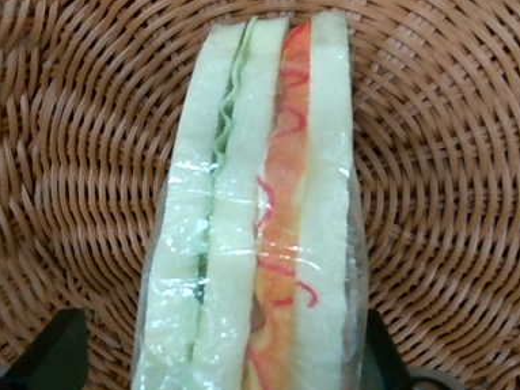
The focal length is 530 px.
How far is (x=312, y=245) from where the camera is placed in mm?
133

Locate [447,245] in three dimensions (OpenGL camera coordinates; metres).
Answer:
(0.069, -0.018, -0.196)

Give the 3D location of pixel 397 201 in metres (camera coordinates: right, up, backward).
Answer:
(0.051, -0.002, -0.196)

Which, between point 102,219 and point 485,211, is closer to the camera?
point 485,211

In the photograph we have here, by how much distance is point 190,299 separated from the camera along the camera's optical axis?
0.131 meters

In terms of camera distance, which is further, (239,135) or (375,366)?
(239,135)

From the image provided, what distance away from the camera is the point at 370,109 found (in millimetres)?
184

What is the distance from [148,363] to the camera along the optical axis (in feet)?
0.415

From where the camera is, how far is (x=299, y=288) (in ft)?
0.427

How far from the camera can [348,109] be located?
148 mm

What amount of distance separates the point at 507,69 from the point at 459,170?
0.038 metres

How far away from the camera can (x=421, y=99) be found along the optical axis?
18.0 centimetres

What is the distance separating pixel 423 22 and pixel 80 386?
0.511 ft

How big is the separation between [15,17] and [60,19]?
0.016 m

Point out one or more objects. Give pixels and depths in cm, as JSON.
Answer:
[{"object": "sandwich", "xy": [258, 230], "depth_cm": 13.4}]

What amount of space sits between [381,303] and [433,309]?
0.020 metres

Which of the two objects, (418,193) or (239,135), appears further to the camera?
(418,193)

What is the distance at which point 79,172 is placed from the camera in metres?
0.214
